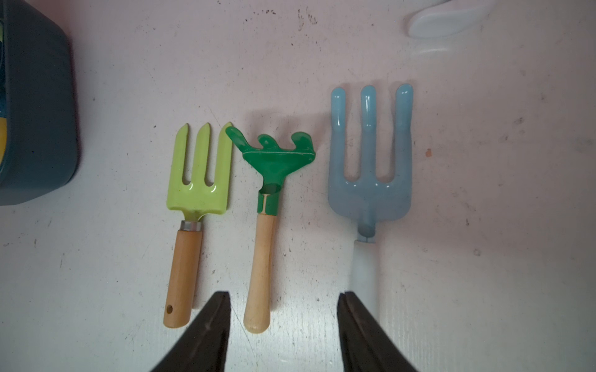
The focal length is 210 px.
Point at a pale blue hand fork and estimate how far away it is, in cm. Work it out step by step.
Position in the image: (369, 200)
Edge pixels: (328, 200), (410, 201)
Apparent size = sqrt((410 - 328)^2 + (201 - 200)^2) = 82 px
Real size: about 6.3 cm
Distance from the camera = focal length * real size / apparent size = 210 * 6.3 / 82 = 16.1 cm
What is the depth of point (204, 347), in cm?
6.8
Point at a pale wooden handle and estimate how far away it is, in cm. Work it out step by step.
Position in the image: (187, 250)
Edge pixels: (170, 277), (195, 281)
Apparent size = sqrt((195 - 170)^2 + (281 - 277)^2) = 25 px
Real size: about 2.2 cm
Distance from the camera = focal length * real size / apparent size = 210 * 2.2 / 25 = 18.5 cm
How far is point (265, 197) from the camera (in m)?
0.183
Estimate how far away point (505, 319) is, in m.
0.149
